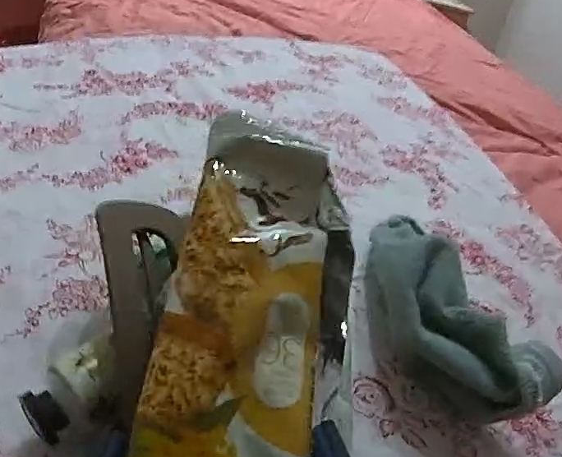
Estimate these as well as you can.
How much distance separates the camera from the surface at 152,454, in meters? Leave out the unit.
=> 0.097
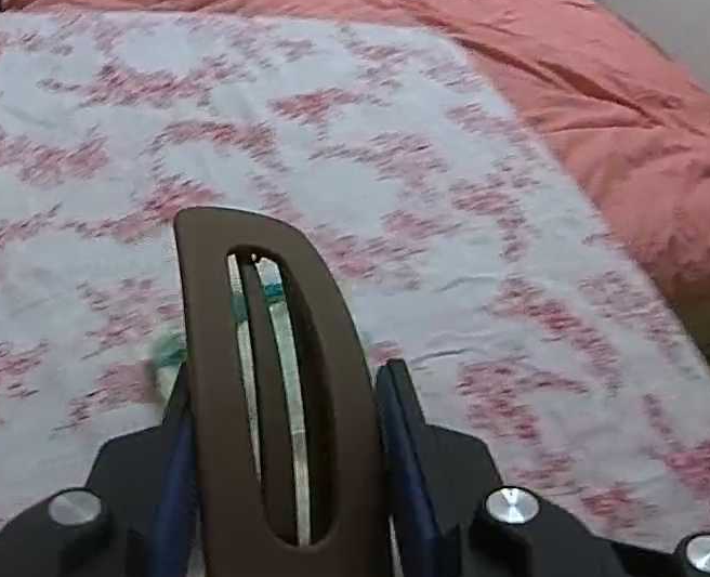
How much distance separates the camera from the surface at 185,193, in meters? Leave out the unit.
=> 0.284
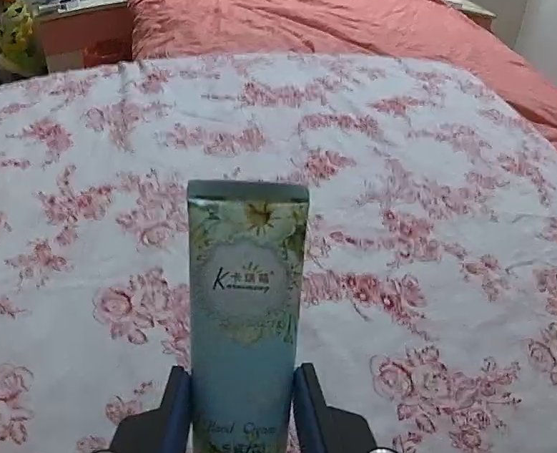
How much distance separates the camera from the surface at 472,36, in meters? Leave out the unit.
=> 1.515
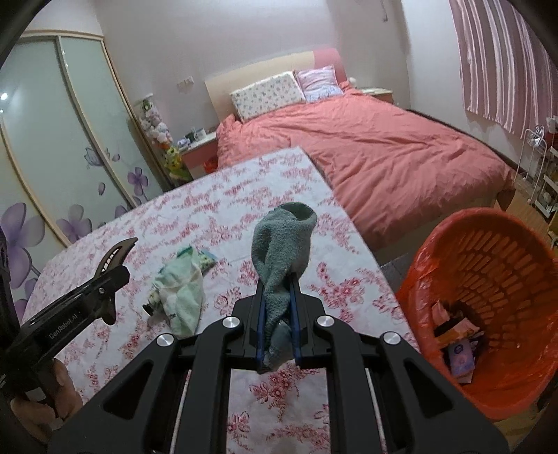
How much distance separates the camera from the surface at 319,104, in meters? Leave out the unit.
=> 1.675
